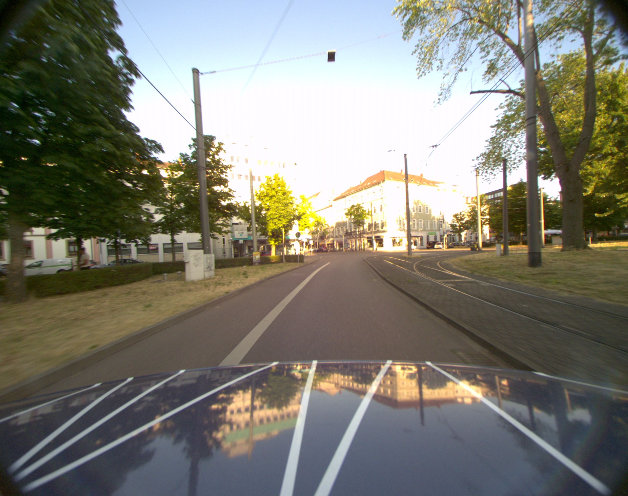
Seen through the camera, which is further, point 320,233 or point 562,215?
point 320,233

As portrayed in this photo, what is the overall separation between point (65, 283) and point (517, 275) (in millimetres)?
16706

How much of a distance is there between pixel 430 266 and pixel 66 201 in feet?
59.0

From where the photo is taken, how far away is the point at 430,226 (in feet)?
200

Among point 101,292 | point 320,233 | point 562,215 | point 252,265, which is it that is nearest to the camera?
point 101,292

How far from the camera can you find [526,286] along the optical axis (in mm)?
7248

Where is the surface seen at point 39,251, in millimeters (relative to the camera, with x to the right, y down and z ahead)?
(-33748, 150, 27020)

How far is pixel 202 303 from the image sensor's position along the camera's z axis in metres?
6.40

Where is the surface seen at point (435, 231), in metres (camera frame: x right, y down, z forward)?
(33.92, -5.26, 62.01)

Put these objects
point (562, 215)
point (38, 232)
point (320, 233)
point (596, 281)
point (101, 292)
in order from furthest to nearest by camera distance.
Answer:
point (320, 233) → point (38, 232) → point (562, 215) → point (101, 292) → point (596, 281)

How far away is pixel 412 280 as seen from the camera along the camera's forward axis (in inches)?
388

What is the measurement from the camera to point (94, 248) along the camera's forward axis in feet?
96.0

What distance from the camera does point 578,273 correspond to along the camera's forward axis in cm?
738

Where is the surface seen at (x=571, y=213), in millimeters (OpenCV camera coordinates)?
(12893, -1862, 11073)

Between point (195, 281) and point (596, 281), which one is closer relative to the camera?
point (596, 281)

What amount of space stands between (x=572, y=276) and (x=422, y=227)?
56677 mm

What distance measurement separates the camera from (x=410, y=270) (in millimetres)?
13521

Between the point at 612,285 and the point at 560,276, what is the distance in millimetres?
1781

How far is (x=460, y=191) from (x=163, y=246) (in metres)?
77.0

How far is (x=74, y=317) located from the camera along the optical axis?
5.13m

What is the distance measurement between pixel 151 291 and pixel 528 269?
14.7 metres

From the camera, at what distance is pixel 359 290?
8401 millimetres

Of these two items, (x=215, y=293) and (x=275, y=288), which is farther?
(x=275, y=288)
